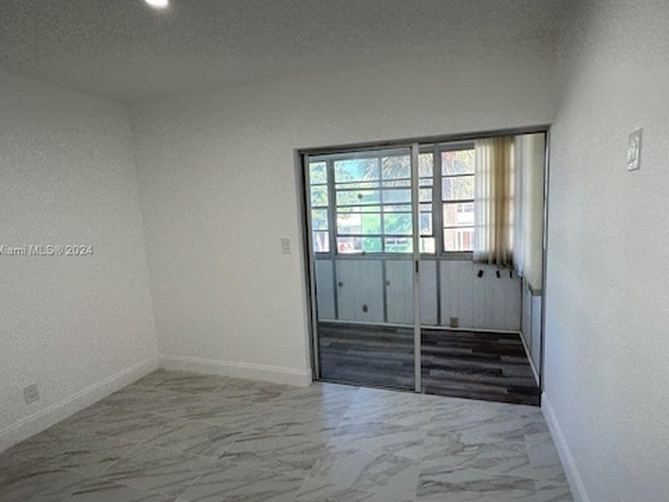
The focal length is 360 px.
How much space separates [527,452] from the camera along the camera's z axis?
2.06m

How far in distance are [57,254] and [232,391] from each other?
1662 millimetres

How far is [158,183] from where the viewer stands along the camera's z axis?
3293mm

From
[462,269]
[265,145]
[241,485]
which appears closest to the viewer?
[241,485]

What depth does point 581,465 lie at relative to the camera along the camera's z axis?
64.1 inches

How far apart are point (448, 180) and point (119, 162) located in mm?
3283

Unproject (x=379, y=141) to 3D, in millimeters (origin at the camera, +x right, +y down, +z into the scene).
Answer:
(339, -800, 2591)

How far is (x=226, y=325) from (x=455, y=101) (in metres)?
2.61

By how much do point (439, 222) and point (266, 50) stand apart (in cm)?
265

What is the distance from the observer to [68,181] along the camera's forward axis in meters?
2.86

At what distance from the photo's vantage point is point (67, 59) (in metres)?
2.36

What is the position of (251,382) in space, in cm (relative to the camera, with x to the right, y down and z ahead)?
(-71, 115, 320)

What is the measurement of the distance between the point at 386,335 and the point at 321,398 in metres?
1.18

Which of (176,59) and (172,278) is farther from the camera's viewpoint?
(172,278)

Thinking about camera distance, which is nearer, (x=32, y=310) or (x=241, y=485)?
(x=241, y=485)

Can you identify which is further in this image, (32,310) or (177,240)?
(177,240)

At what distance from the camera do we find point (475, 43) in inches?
86.2

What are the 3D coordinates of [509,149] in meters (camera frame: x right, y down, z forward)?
(1.89, -1.09, 3.72)

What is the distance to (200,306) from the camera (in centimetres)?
334

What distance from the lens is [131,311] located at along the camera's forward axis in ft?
10.9

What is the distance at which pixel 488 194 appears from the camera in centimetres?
385

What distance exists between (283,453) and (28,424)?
181 cm

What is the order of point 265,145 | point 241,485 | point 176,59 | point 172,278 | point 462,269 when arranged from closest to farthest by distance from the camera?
point 241,485, point 176,59, point 265,145, point 172,278, point 462,269
